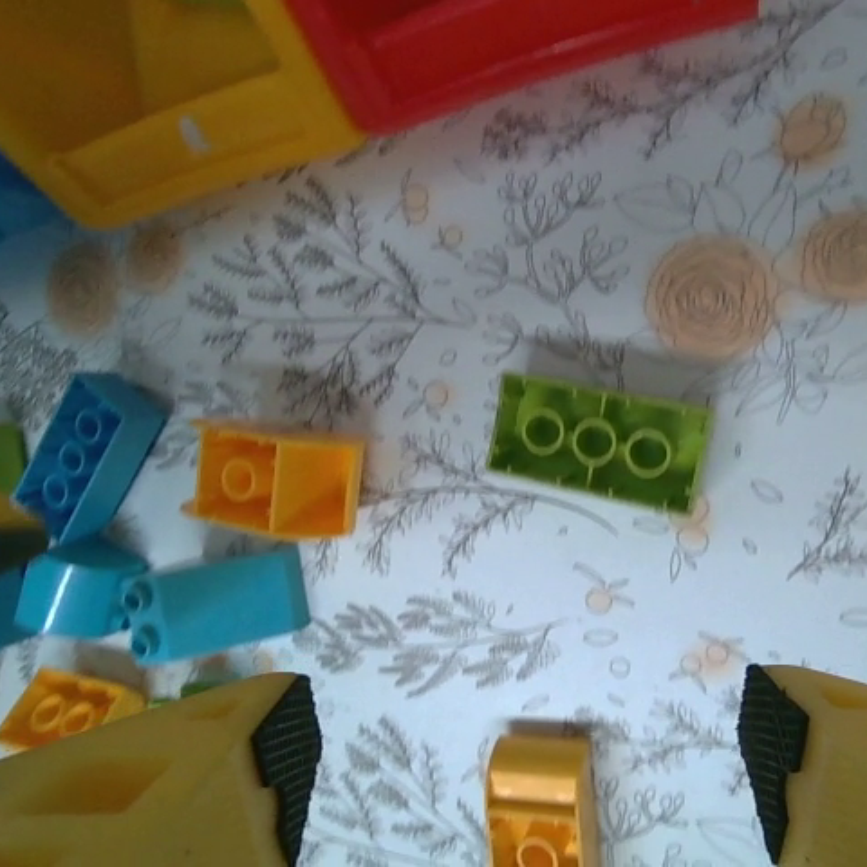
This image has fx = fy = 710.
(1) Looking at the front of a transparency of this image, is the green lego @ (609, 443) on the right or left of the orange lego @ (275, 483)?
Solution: Right
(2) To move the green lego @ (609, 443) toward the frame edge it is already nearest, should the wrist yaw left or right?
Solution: Left
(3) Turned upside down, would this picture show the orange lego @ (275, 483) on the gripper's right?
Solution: Yes
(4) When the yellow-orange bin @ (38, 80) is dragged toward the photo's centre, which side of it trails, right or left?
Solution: Left
